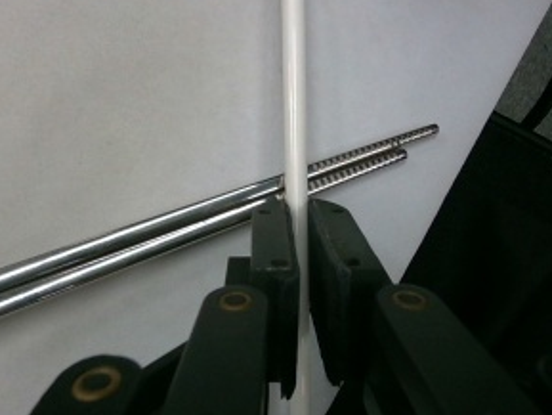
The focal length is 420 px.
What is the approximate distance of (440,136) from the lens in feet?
0.410

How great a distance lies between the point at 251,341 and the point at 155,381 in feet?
0.051

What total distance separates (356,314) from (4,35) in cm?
11.9

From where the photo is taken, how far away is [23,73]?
111 millimetres

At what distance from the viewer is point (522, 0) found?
138 millimetres

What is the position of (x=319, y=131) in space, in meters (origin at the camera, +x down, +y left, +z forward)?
(-0.022, -0.013, 0.120)

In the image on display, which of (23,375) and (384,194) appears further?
(384,194)

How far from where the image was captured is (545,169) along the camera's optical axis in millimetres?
246

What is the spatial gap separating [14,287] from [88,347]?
0.024 meters

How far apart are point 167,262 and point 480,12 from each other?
4.93 inches

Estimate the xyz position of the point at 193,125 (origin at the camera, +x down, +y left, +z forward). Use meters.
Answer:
(-0.023, 0.023, 0.115)

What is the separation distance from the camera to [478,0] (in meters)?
0.135

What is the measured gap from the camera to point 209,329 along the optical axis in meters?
0.063

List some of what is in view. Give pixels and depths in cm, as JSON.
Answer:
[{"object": "white stick", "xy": [295, 90], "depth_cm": 11.7}]

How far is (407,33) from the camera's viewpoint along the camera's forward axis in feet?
0.425

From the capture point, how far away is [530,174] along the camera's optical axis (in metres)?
0.235
